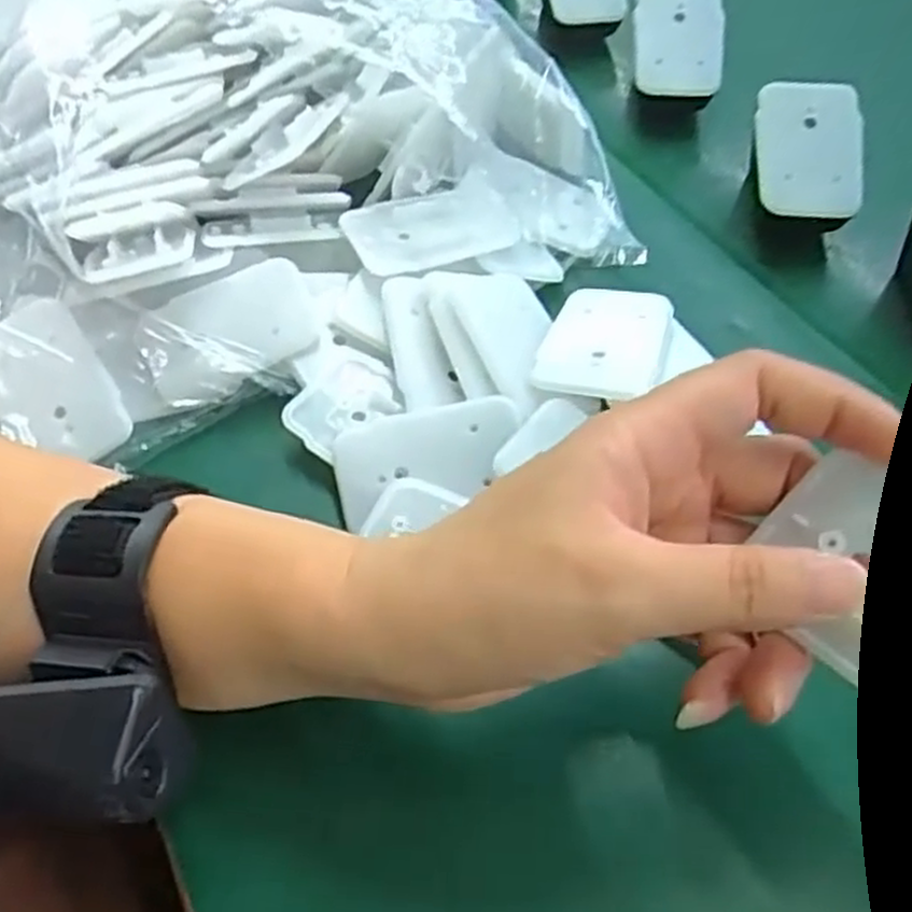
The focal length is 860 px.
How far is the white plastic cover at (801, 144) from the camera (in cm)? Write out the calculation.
Edges: (806, 82), (806, 220)
Actual span ≈ 5.9 cm
Apparent span = 220 - 82 = 138 px
Distance = focal length · actual span / apparent span = 860 · 5.9 / 138 = 36.8 cm
